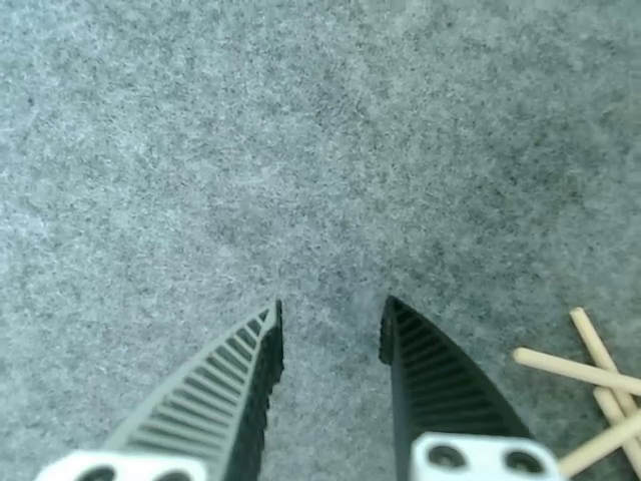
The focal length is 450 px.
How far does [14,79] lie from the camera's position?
0.504 feet

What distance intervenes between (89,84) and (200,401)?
4.68 inches

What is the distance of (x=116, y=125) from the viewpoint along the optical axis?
0.155 metres

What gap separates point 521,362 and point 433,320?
3.2 centimetres

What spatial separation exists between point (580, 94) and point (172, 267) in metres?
0.154

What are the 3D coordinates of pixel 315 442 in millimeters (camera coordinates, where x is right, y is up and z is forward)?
(-1, -70, 159)

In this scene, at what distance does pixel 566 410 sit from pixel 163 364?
0.143m

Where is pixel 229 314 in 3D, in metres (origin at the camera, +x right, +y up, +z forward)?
(-0.031, -0.025, 0.157)

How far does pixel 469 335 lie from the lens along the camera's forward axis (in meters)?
0.160

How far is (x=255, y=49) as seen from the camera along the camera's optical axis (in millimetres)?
155

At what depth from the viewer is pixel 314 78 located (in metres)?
0.156

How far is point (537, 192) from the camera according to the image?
159mm

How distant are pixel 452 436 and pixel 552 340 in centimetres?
10.2

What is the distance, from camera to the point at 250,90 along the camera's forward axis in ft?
0.511

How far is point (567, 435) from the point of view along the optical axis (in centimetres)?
16.1

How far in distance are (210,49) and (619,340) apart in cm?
17.6

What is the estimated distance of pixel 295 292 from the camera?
0.517ft

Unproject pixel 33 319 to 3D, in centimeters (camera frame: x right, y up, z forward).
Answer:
(-9.8, -2.7, 15.6)
